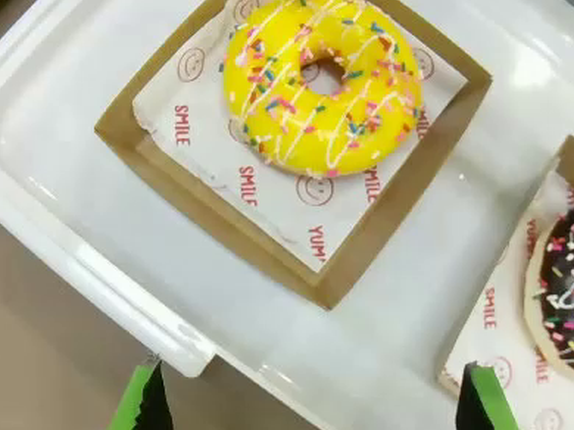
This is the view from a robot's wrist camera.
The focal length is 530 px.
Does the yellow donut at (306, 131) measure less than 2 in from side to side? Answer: no
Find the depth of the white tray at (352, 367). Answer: The camera is 0.239 m from the white tray at (352, 367).
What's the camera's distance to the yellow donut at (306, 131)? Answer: Depth: 0.221 m.
